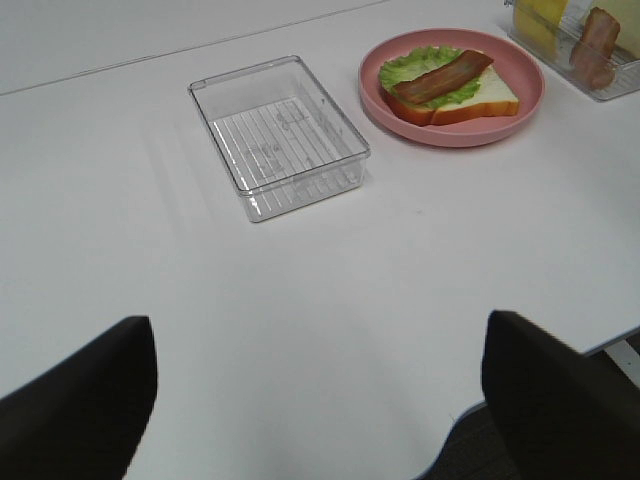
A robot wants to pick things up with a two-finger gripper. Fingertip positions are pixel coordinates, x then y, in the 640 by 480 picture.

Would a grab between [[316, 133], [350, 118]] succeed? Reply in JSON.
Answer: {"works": true}

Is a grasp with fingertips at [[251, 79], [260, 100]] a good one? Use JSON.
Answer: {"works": true}

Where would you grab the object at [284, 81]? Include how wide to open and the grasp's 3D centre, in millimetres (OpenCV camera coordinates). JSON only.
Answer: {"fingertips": [[313, 134], [361, 126]], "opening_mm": 53, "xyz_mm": [21, -94, 528]}

